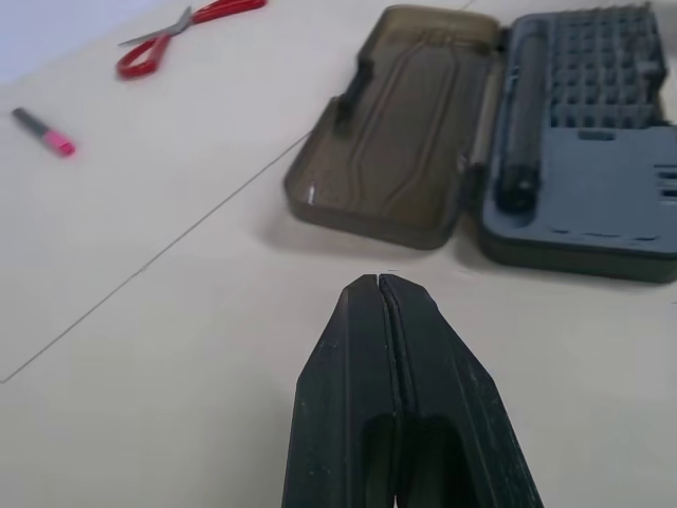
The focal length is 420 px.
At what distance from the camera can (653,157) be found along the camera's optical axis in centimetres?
17.5

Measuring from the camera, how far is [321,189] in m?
0.203

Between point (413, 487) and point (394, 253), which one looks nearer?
point (413, 487)

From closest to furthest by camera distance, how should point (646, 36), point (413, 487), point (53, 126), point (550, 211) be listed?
point (413, 487) → point (550, 211) → point (646, 36) → point (53, 126)

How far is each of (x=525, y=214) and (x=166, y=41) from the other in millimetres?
417

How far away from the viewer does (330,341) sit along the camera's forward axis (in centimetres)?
7.0

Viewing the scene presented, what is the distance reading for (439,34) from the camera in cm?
28.6

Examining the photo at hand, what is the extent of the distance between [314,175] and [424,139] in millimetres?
63

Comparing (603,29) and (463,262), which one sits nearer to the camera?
(463,262)

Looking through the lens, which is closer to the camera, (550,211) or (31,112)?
(550,211)

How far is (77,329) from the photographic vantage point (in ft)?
0.663

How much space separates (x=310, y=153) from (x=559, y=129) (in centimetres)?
12.0

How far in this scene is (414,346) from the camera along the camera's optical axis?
0.067m

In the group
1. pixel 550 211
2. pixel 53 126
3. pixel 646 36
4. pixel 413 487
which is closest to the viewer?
pixel 413 487

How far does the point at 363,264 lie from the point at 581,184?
3.85 inches

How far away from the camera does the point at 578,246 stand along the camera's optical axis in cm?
15.6

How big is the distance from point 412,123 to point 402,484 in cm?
20.4

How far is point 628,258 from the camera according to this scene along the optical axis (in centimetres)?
15.1

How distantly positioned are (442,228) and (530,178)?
0.134 ft

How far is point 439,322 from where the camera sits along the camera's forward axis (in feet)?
0.239

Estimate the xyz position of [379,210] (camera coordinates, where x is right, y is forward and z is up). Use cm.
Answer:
(1.9, 19.1, 2.0)

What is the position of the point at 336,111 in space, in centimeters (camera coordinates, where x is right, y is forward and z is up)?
(-0.1, 23.4, 8.0)

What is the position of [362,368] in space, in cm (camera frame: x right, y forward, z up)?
(0.4, 6.3, -1.7)
